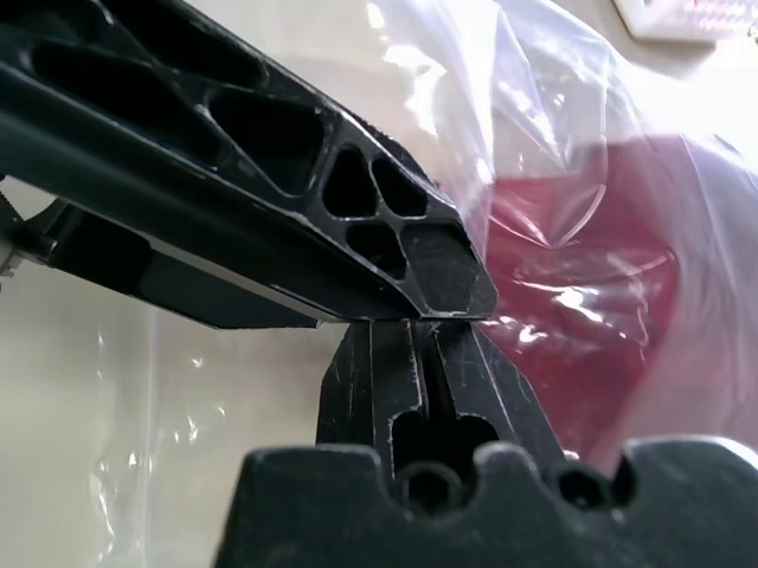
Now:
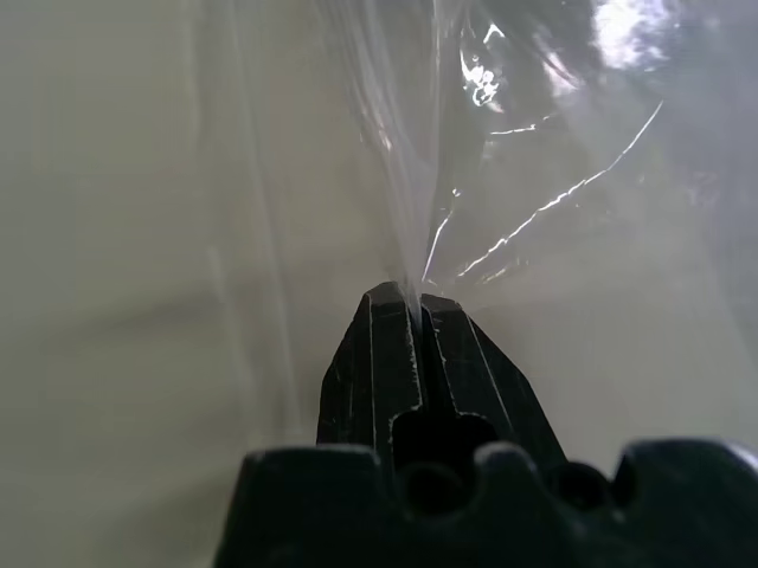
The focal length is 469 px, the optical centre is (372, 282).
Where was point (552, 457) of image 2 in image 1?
on the gripper
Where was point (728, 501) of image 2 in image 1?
on the gripper
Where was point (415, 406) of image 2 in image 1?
on the gripper
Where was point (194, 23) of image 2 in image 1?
hidden
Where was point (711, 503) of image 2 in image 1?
on the gripper
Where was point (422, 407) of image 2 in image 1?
on the gripper
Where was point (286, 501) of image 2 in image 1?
on the gripper
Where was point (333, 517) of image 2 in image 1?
on the gripper
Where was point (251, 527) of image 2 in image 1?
on the gripper
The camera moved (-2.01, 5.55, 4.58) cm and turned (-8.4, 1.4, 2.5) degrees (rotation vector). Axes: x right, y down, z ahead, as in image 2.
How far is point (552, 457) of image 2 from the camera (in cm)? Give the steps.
In image 1: it moves with the camera, so can't triangulate
Depth ≈ 6.1 cm
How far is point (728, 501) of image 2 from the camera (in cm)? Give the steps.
In image 1: it moves with the camera, so can't triangulate
Depth ≈ 5.2 cm
